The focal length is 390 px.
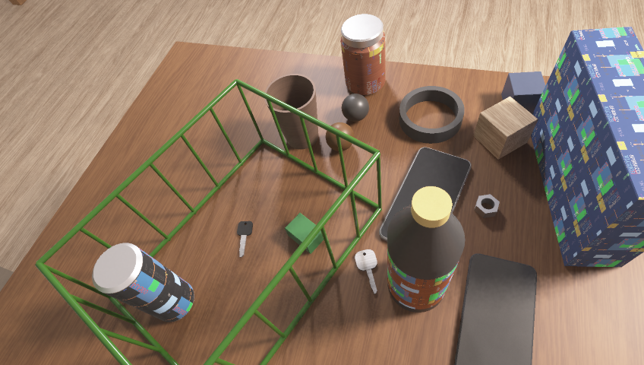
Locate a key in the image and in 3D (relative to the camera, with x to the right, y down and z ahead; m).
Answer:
(367, 265), at (0.057, 0.103, 0.489)

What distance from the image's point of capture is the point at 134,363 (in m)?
0.470

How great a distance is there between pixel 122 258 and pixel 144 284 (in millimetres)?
34

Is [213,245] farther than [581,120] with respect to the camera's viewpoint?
Yes

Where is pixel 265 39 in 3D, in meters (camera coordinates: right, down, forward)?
(-0.305, -0.768, 2.102)

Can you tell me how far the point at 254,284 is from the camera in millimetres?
501

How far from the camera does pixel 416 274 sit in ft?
1.137

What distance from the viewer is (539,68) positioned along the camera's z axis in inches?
67.86

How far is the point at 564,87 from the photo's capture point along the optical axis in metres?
0.452

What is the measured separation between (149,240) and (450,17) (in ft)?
6.300

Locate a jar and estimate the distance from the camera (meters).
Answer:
(364, 54), 0.568 meters

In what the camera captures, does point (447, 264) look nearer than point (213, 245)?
Yes

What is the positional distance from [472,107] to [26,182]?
6.579ft

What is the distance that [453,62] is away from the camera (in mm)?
1815

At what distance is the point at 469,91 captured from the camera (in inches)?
24.32

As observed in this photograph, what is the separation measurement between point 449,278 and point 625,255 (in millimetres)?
210

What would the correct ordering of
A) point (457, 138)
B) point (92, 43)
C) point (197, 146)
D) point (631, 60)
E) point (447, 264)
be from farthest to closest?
1. point (92, 43)
2. point (197, 146)
3. point (457, 138)
4. point (631, 60)
5. point (447, 264)

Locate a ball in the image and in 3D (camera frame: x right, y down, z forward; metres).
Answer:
(355,107), at (0.050, -0.112, 0.585)

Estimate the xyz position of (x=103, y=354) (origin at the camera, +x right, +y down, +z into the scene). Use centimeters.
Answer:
(-27.0, 21.2, 48.1)

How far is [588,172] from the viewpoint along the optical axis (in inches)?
15.75

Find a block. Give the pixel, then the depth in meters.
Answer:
(301,231), 0.503 meters
